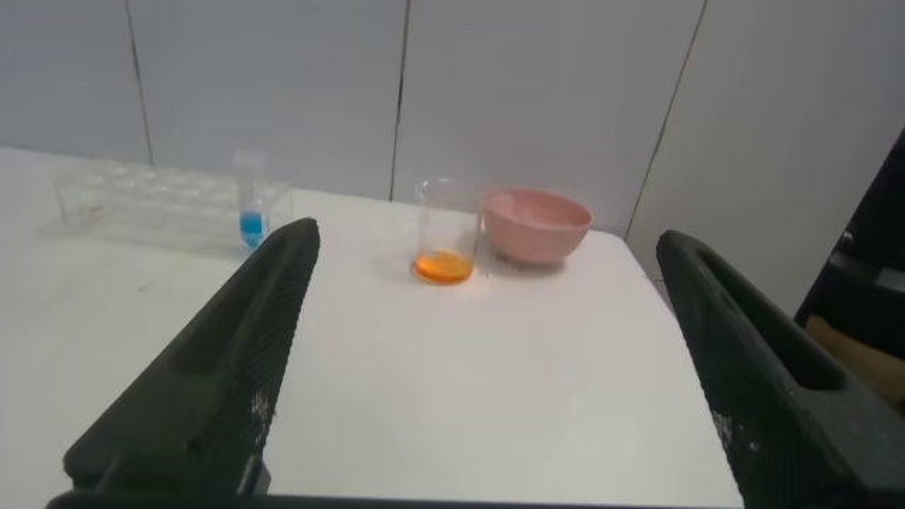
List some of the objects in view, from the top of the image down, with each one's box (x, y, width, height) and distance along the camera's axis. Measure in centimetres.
clear test tube rack: [52, 161, 241, 85]; 61.6 cm
pink bowl: [484, 188, 108, 76]; 55.2 cm

